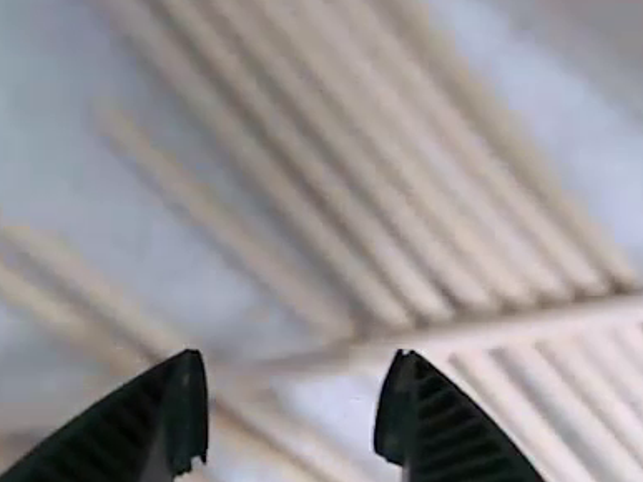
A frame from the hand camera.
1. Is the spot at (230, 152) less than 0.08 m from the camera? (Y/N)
N.
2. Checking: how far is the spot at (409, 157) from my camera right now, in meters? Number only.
0.151
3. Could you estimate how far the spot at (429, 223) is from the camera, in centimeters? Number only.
15.2
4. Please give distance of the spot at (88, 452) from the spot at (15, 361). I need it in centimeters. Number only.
5.0
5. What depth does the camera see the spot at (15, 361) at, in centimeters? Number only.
14.5
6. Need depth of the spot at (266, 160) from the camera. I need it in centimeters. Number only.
14.9
